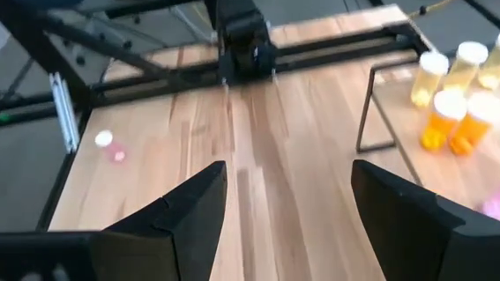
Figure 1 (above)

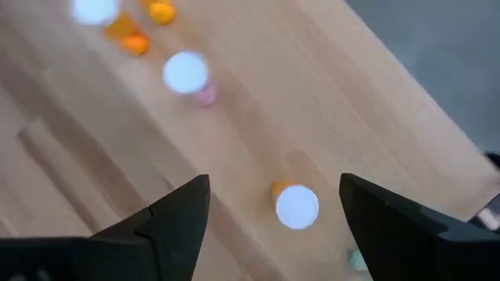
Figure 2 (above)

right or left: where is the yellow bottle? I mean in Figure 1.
Right.
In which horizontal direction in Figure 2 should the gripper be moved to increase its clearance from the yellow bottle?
Right.
